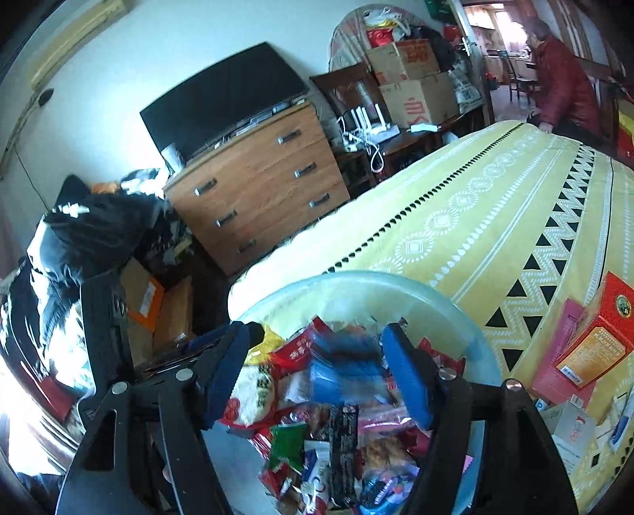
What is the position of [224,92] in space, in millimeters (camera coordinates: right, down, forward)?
(-470, -866, 952)

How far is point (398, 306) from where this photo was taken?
290 millimetres

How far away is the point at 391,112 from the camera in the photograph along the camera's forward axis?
1.311 m

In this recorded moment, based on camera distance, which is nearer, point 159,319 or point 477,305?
point 477,305

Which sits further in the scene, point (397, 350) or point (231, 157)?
point (231, 157)

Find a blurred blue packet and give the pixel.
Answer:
[345,369]

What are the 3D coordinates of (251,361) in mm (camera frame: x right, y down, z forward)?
(-84, 126, 283)

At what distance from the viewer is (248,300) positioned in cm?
52.1

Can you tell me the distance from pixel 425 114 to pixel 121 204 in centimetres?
168.3

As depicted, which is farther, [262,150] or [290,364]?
[262,150]

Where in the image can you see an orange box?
[594, 341]

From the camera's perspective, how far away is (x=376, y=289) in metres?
0.302

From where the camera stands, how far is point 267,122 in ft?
3.011

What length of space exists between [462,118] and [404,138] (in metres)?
0.566

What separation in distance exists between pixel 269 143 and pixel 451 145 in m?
0.748

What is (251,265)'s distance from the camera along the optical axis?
120.9 cm

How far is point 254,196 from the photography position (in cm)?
105.7

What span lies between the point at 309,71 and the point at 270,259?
1315 mm

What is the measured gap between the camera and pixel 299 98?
1026 mm
